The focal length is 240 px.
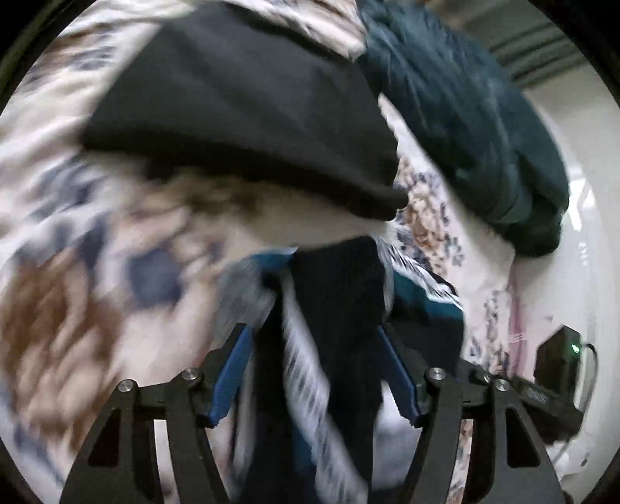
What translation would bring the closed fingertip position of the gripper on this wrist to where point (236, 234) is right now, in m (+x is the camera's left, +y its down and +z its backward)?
(0.051, -0.054, -0.026)

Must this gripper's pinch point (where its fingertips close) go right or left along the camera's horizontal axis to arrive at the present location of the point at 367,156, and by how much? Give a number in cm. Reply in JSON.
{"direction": "right", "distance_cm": 4.9}

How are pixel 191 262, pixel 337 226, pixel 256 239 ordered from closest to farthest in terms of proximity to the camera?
pixel 191 262, pixel 256 239, pixel 337 226

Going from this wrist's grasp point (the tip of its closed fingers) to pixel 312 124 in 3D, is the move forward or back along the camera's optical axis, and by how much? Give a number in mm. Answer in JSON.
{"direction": "forward", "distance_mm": 31}

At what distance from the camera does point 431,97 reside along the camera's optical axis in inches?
11.23

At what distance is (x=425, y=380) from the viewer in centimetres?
6.8

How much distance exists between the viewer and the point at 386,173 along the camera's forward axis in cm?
20.3

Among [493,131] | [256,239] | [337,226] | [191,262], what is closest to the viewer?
[191,262]

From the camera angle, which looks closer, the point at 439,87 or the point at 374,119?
the point at 374,119

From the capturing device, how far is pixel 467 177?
30.2cm

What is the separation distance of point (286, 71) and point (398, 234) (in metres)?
0.20

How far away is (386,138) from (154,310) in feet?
0.81

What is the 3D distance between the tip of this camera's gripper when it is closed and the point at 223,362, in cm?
6.1

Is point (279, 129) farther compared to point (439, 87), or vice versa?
point (439, 87)

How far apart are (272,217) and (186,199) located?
2.57 inches

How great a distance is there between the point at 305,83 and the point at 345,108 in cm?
4.6

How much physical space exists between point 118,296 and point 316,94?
21.9 centimetres

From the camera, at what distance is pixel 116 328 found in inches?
3.98

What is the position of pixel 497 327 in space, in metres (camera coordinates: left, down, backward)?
(-0.398, 0.137, -0.385)

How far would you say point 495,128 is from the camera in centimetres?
27.4

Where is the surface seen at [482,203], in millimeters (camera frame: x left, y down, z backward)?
(-284, -100, -316)

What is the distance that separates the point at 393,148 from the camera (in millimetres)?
211

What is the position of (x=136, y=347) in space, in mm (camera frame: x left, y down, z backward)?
(104, 49, -106)

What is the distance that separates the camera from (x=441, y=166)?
1.047 feet

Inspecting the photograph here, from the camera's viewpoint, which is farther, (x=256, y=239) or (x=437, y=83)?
(x=437, y=83)

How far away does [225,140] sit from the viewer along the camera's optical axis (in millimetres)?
121

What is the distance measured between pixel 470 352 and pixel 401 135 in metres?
0.36
